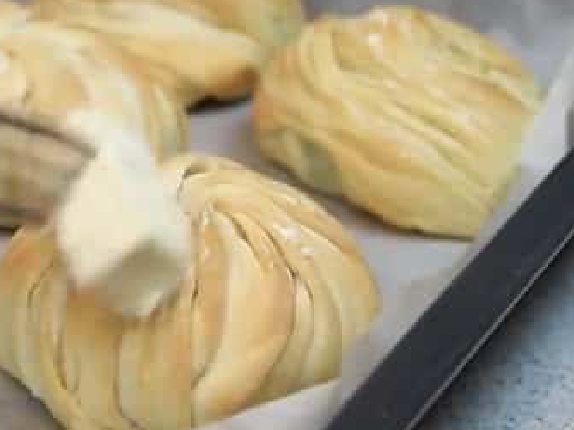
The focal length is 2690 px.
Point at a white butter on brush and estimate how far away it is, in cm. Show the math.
Location: (122, 222)
Edge pixels: (97, 114), (141, 315)
Apparent size = √((141 − 97)² + (315 − 114)²) = 206 px
Actual size ≈ 4.5 cm
Depth = focal length × actual size / apparent size = 2690 × 4.5 / 206 = 58.8 cm
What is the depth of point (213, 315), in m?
0.612
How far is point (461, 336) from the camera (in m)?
0.582
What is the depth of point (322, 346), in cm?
61.9
